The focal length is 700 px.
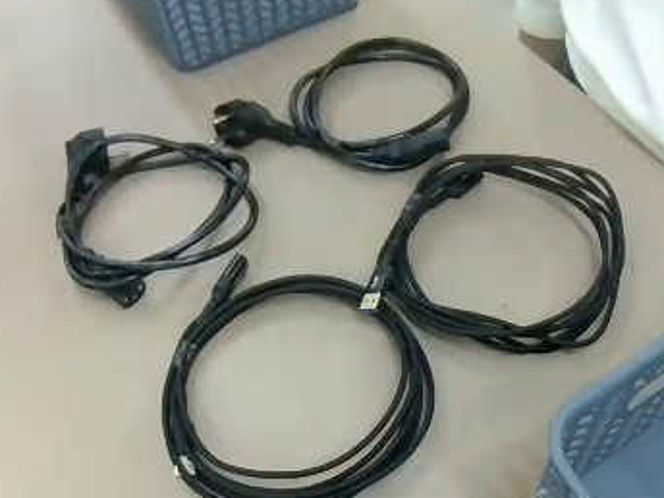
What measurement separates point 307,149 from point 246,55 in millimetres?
153

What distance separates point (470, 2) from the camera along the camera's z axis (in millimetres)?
691

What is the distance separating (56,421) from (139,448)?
6.5 cm

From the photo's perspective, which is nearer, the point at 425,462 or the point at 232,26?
the point at 425,462

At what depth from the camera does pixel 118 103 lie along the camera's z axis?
2.052 feet

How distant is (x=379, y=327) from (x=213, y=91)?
0.293 metres

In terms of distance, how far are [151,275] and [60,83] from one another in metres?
0.285

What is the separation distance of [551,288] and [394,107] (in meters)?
0.218

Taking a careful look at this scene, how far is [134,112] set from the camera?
61.5 centimetres

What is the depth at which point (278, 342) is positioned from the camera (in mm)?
454

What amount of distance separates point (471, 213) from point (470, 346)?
115 mm

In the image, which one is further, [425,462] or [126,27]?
[126,27]

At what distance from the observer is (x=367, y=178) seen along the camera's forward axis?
540 mm

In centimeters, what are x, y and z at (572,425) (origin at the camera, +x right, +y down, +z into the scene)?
(10.5, 7.5, 28.5)

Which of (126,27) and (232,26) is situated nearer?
(232,26)

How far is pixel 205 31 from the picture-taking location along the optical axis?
2.025ft

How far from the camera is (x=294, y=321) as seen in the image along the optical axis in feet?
1.521

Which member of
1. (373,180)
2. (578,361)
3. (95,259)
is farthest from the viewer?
(373,180)

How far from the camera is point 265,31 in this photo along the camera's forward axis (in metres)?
0.656

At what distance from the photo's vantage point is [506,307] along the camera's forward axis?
0.459 m

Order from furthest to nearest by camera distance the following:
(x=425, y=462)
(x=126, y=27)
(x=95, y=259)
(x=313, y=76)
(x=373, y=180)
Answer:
(x=126, y=27), (x=313, y=76), (x=373, y=180), (x=95, y=259), (x=425, y=462)

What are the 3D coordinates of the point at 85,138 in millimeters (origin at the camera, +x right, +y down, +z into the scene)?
(-203, -96, 553)

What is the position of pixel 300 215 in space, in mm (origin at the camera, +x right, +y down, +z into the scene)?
(-24, -25, 521)
